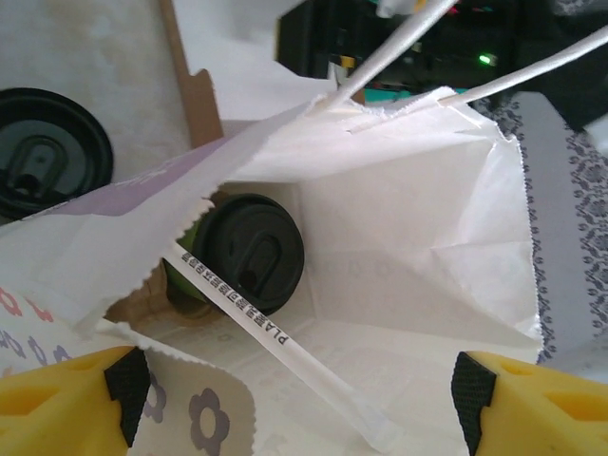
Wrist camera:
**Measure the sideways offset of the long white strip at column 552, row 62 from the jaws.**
15.7 cm to the right.

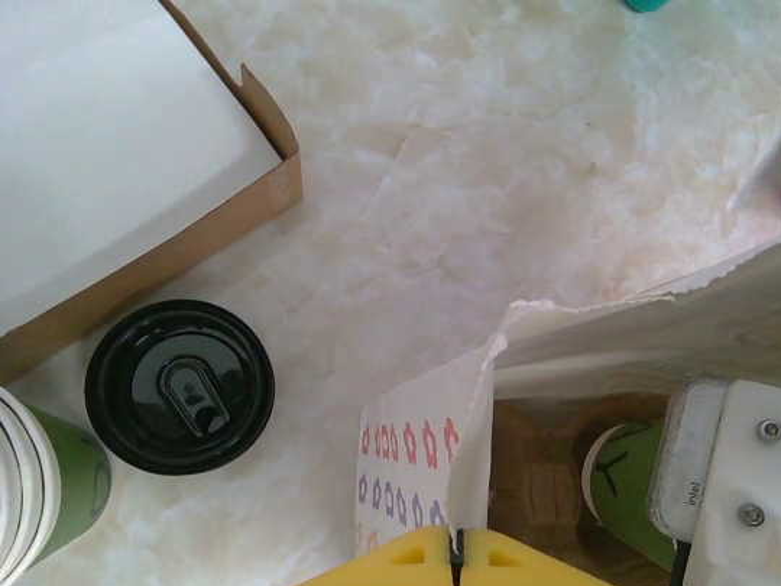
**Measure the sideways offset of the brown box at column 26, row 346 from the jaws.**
21.2 cm to the left.

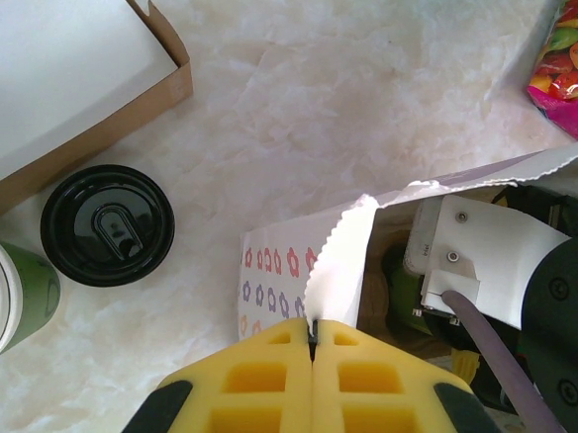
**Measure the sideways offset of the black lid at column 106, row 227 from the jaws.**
15.9 cm to the left.

